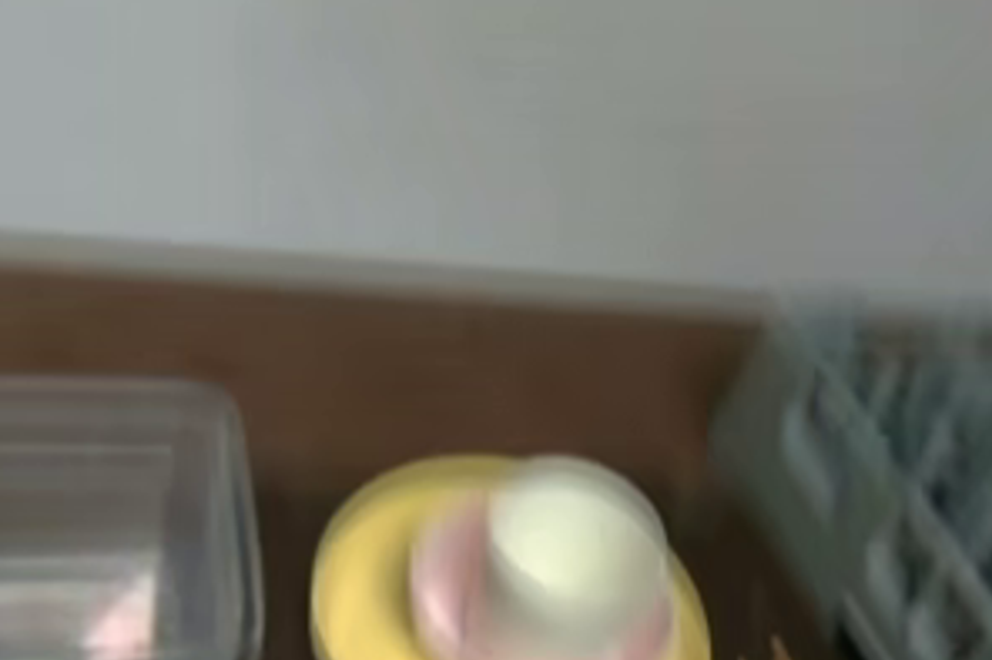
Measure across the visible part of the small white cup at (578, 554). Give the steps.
Actual size ≈ 7.4 cm
Edges: (487, 554), (665, 554)
Size in the image = 665 - 487 = 178 px
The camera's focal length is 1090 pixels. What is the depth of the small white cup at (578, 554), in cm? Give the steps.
Depth = focal length · actual size / size in the image = 1090 · 7.4 / 178 = 45.3 cm
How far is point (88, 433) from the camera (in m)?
0.422
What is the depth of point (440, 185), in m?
0.686
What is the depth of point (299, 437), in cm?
58.1
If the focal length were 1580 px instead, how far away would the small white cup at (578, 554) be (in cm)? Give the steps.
Depth = focal length · actual size / size in the image = 1580 · 7.4 / 178 = 65.7 cm
